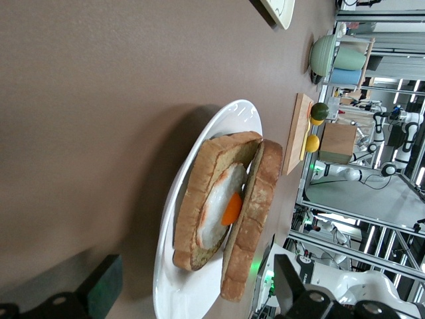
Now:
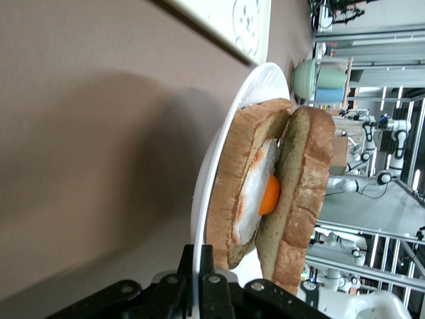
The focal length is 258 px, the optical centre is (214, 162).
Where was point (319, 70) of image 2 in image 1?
[337, 51]
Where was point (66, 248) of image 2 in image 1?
[106, 151]
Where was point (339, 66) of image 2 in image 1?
[359, 46]
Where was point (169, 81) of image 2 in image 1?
[203, 18]
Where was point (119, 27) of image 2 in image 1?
out of view
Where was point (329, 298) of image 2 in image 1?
[322, 272]
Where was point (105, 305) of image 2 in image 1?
on the gripper
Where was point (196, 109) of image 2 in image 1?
[223, 56]
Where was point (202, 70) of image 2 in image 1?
[232, 17]
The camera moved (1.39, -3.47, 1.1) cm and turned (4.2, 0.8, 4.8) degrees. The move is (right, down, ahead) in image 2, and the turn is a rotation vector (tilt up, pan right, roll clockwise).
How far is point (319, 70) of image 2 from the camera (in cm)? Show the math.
Match in image 1: (337, 51)
Lens distortion: small
Without the rotation = (337, 51) rotated by (-4.2, -0.8, -4.8) degrees = (321, 64)
Parallax in y = 64 - 70 = -6 px, too small to triangulate
Depth ~ 102.2 cm
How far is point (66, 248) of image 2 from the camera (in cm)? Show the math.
Match in image 1: (106, 151)
Lens distortion: small
Without the rotation = (106, 151) rotated by (-4.2, -0.8, -4.8) degrees = (102, 179)
Parallax in y = 179 - 248 = -69 px
Pixels from centre = 179 - 162 = 17 px
Depth = (focal length * move down - pixels from centre * move ahead) / parallax = (258 * (-3.47) - 17 * 1.1) / (-69) = (-895.26 - 18.7) / (-69) = -913.96 / (-69) = 13.2 cm
